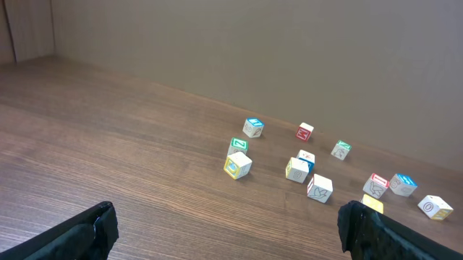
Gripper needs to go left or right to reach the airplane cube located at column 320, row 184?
right

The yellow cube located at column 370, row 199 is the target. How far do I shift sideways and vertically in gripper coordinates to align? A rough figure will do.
right 222mm, then down 193mm

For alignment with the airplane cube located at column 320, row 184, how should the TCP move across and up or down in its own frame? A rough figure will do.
right 142mm, then down 171mm

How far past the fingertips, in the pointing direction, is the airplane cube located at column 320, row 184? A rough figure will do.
~229mm

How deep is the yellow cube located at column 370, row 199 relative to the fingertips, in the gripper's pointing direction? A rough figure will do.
~217mm

